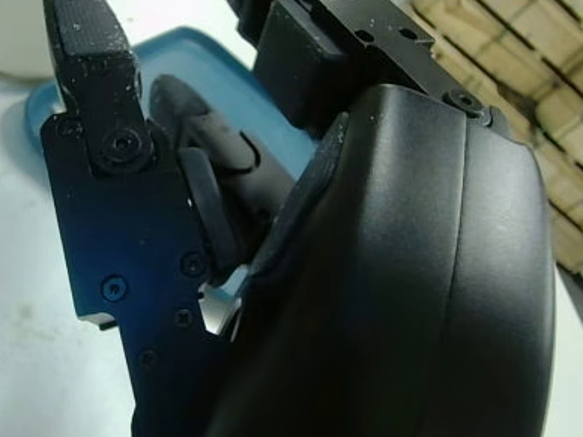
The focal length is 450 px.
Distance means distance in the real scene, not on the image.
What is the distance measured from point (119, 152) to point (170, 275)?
0.077ft

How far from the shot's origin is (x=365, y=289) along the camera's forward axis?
0.199 ft

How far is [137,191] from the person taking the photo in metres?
0.077

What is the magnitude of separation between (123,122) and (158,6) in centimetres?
29.9

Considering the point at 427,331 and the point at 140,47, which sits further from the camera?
the point at 140,47

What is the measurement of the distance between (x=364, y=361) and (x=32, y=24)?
0.226 metres

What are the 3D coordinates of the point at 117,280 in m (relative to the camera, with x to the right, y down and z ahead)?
(-0.029, 0.011, 0.074)

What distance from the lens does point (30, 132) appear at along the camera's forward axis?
0.187 m

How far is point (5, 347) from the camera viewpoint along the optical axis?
5.54 inches

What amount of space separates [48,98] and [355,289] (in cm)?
19.9

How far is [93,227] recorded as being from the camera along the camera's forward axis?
75 millimetres

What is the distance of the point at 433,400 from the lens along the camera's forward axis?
5.9 cm

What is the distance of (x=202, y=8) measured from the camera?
0.371 metres

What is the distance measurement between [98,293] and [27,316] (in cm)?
10.0

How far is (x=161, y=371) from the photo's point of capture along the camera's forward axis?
0.073m

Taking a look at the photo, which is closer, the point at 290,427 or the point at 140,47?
the point at 290,427

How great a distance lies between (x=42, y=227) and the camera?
170 mm

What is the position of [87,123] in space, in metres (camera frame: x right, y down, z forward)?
(-0.036, -0.017, 0.076)

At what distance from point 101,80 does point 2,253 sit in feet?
0.367

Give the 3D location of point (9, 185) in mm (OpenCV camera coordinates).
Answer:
(-114, -13, 170)

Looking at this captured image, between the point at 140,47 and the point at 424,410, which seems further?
the point at 140,47
